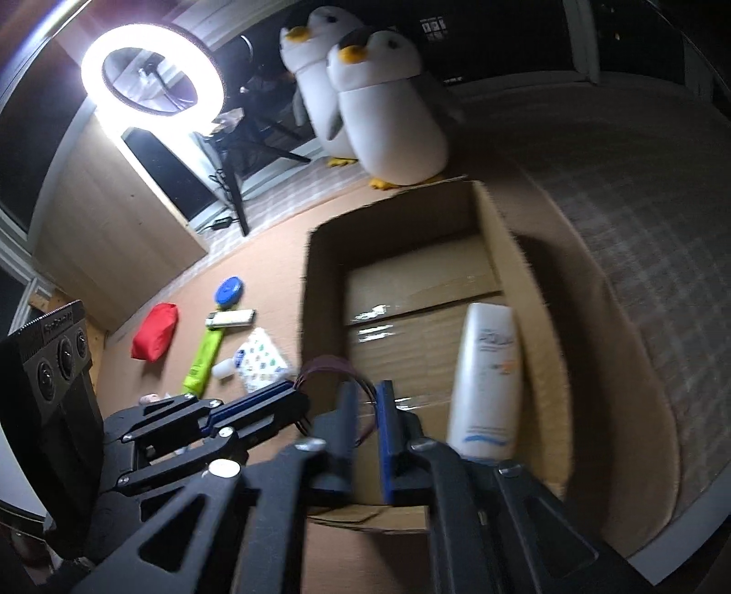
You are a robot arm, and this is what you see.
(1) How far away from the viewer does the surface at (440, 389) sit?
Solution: The camera is 215 millimeters from the surface at (440, 389).
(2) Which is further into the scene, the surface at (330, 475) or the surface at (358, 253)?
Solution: Probably the surface at (358, 253).
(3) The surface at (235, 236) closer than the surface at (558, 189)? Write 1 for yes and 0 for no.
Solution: 0
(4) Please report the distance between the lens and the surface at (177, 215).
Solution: Looks like 428 millimeters.
